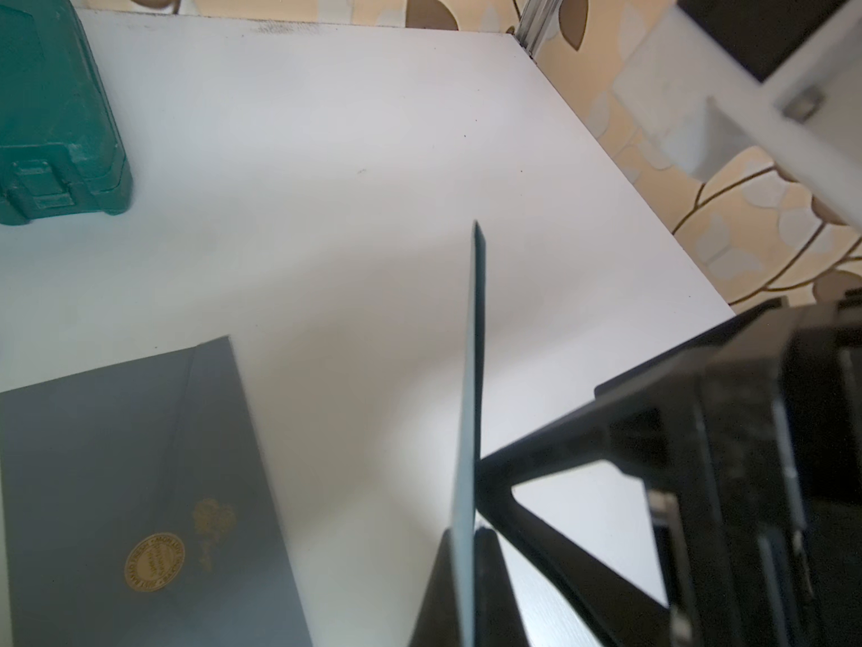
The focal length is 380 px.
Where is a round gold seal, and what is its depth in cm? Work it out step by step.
Location: (155, 559)
Edge pixels: (136, 544), (172, 580)
Span in the image = sqrt((172 - 136)^2 + (580 - 544)^2) = 51 px
Physical span ≈ 2.5 cm
Depth = focal length * physical span / span in the image = 380 * 2.5 / 51 = 18.6 cm
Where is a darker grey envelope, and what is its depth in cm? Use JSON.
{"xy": [129, 450], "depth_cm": 21.0}
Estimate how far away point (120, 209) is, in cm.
26.1
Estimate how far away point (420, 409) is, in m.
0.280
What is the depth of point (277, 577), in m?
0.209
